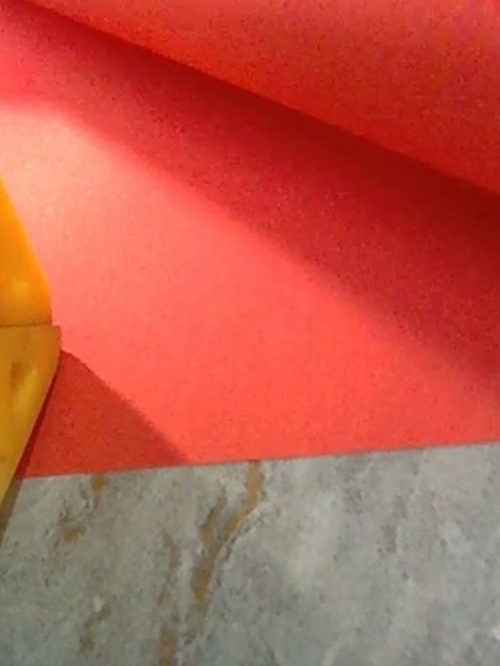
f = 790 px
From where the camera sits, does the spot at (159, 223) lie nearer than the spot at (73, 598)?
no
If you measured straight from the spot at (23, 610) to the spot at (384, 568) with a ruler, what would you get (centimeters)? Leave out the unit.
3.5
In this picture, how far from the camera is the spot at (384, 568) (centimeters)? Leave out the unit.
6.5
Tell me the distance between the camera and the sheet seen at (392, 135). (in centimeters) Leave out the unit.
8.7
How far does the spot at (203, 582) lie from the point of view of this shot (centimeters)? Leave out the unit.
7.1
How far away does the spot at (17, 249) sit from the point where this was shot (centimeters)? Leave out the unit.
8.3
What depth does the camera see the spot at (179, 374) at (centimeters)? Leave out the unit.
8.4
